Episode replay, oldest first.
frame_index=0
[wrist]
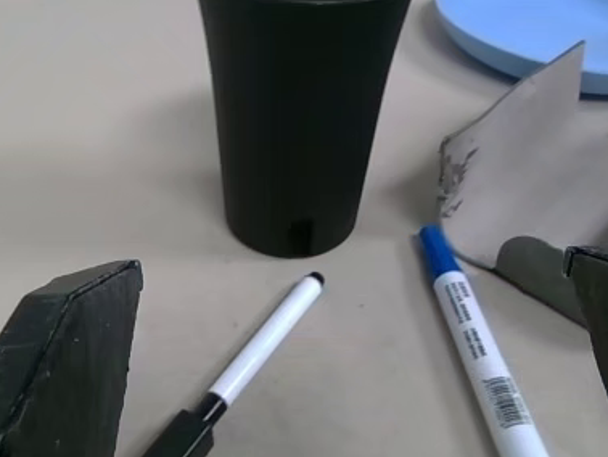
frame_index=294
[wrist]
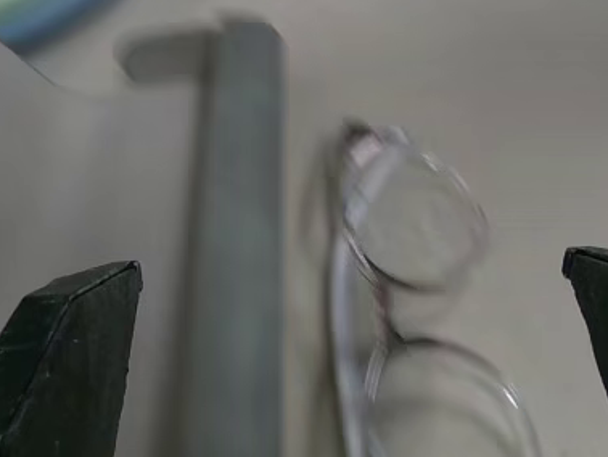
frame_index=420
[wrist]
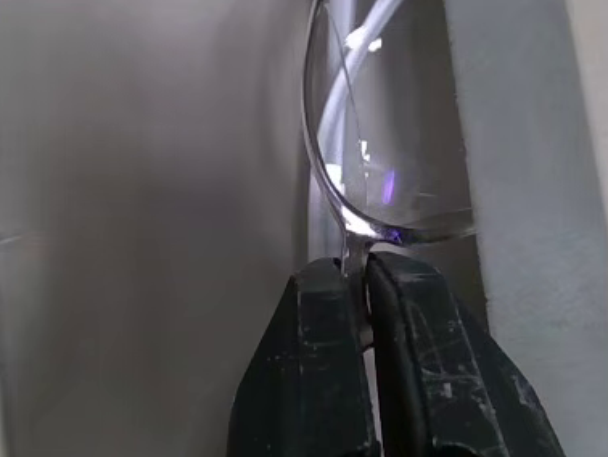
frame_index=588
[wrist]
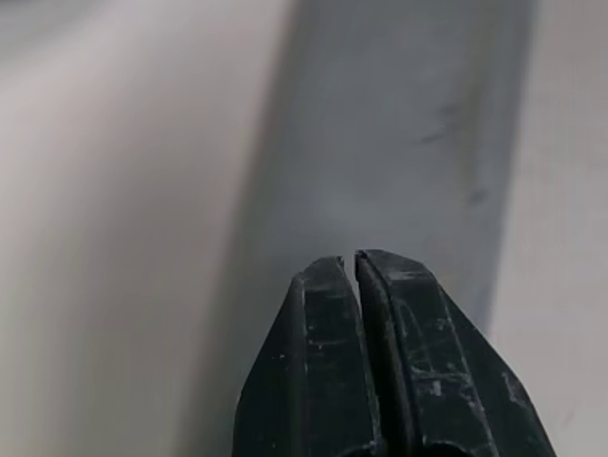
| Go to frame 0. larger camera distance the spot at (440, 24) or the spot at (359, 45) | spot at (440, 24) |
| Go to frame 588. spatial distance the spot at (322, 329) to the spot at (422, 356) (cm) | 1.2 |
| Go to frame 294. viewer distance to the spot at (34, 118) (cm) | 22.1 |
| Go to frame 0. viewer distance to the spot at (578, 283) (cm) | 10.2 |
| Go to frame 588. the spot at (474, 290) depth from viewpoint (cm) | 14.9 |
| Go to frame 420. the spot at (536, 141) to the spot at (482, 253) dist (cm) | 1.8 |
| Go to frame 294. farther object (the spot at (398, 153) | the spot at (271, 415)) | spot at (398, 153) |
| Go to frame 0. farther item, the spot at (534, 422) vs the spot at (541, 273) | spot at (541, 273) |
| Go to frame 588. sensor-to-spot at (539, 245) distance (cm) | 14.9 |
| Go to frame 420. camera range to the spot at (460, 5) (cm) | 9.4 |
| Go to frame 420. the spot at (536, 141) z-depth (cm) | 9.0 |
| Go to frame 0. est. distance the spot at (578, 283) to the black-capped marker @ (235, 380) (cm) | 14.1 |
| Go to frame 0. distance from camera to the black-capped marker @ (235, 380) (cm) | 21.8 |
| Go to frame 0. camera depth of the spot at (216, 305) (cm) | 25.0 |
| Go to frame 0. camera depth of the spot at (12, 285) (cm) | 24.9 |
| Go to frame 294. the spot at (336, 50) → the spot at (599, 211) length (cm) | 10.2 |
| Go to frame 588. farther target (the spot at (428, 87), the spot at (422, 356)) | spot at (428, 87) |
